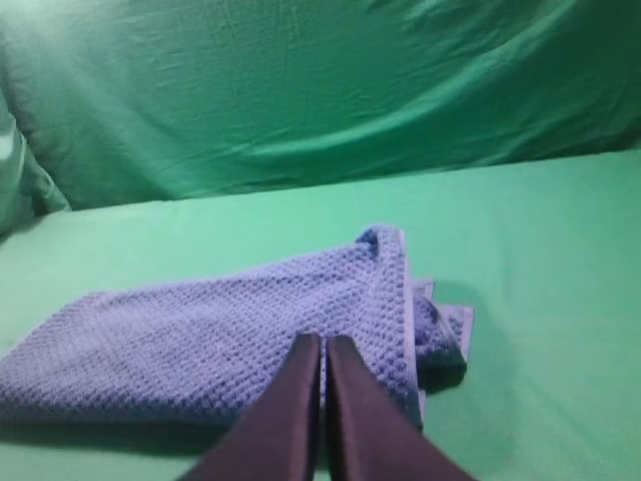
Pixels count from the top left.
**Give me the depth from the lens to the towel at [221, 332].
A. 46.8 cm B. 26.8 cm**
A

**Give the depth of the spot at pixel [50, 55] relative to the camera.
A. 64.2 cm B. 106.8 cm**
B

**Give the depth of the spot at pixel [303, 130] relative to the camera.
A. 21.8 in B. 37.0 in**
B

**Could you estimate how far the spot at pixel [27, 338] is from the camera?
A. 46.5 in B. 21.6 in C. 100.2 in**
B

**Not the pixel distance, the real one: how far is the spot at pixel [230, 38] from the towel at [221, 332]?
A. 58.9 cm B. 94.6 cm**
A

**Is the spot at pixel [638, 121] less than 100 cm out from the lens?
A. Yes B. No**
A

